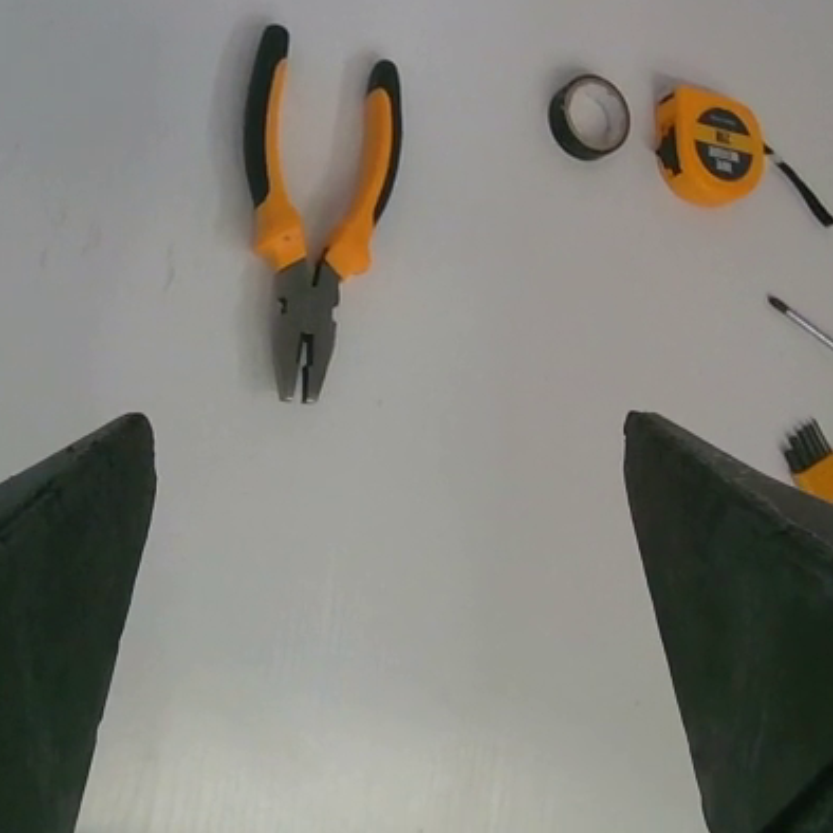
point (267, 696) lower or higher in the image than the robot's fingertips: Lower.
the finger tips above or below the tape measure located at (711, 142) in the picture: Below.
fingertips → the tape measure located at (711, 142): 13.7 inches.
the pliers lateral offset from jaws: 1.4 inches left.
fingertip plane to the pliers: 5.9 inches.
